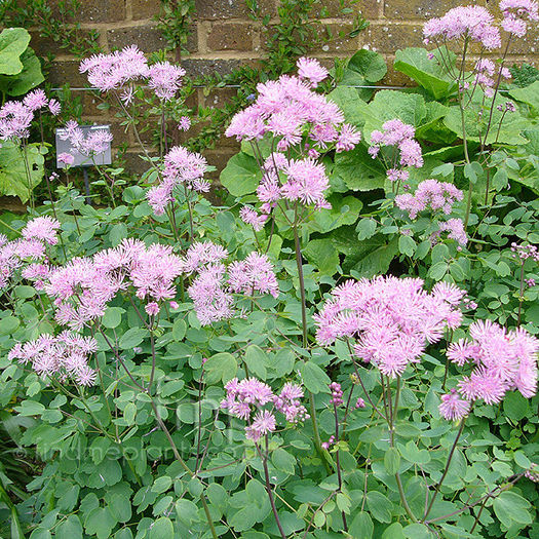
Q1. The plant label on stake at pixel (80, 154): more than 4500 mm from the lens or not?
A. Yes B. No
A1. B

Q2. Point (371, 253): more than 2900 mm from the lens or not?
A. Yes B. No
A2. B

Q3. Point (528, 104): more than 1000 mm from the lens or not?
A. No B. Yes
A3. B

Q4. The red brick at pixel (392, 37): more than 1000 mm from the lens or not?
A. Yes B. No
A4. A

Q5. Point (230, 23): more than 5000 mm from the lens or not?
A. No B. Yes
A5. A

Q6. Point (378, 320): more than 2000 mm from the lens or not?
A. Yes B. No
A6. B

